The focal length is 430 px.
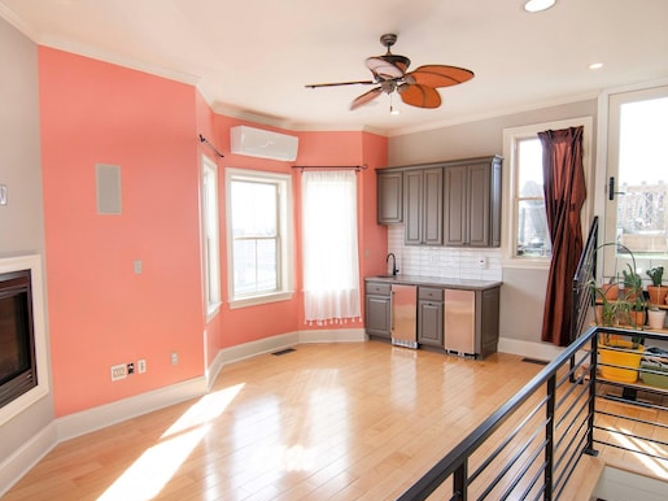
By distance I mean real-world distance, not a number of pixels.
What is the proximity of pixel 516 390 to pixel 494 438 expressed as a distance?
993 millimetres

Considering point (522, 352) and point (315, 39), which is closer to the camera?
point (315, 39)

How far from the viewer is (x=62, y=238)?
3.24m

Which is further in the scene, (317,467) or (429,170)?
(429,170)

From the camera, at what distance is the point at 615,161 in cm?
443

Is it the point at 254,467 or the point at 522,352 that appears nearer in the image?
the point at 254,467

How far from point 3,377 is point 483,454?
127 inches

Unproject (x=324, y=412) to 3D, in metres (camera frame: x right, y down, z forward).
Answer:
(-0.08, 1.39, 3.68)

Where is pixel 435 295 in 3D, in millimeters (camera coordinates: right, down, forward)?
(1245, 552, 5277)

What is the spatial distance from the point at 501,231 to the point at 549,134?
1210 mm

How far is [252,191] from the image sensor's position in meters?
5.46

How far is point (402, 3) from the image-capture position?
272 centimetres

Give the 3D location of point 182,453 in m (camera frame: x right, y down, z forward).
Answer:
(-1.07, 1.43, 3.02)

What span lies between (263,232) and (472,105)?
296 cm

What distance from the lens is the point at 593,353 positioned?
2810 millimetres

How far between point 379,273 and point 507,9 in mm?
3955

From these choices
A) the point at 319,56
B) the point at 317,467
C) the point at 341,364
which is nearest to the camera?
the point at 317,467

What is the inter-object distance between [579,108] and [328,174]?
2.99m

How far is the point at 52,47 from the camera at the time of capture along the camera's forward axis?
316cm

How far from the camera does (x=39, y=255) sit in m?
3.08

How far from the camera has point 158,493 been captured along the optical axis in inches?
101

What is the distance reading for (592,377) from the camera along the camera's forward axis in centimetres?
288

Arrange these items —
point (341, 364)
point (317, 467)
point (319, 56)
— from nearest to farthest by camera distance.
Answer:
point (317, 467) → point (319, 56) → point (341, 364)
